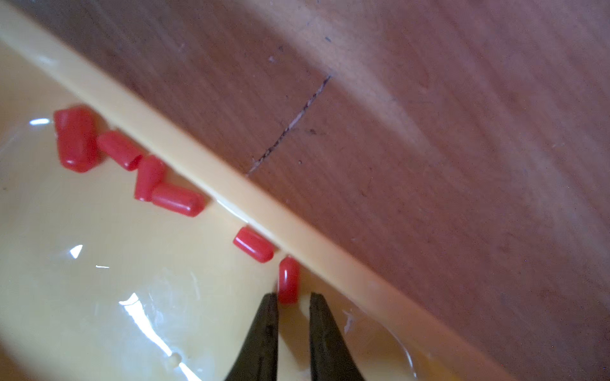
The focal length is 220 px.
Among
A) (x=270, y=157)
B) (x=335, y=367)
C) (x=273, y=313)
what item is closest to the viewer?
(x=335, y=367)

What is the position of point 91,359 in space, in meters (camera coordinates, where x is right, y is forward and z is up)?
(-0.095, 0.094, -0.070)

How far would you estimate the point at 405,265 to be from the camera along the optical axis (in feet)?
0.355

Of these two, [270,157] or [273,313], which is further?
[270,157]

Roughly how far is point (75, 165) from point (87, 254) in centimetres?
3.7

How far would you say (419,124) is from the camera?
11.1 centimetres

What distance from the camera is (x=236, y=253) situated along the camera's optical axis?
3.90 inches

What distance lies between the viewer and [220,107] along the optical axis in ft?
0.334

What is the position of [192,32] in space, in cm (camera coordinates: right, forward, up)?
(-5.5, 10.2, 7.2)

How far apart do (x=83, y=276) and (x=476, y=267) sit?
0.186 meters

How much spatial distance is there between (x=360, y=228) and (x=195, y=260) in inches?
3.10

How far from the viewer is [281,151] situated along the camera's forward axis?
10.4cm

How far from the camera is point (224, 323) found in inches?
3.90

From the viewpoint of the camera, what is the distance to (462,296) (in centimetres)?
11.0

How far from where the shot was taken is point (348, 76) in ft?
0.355

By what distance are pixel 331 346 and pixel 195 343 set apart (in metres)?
0.069

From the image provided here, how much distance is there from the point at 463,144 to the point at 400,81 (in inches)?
1.77

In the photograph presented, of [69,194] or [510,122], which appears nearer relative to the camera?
[69,194]

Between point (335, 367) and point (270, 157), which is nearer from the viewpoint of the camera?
point (335, 367)

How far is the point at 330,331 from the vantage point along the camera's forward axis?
0.072 meters

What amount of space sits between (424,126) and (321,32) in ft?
0.225

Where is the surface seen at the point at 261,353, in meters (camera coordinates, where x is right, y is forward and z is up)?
(-0.013, 0.064, -0.045)

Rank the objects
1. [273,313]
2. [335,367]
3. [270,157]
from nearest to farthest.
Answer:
[335,367]
[273,313]
[270,157]
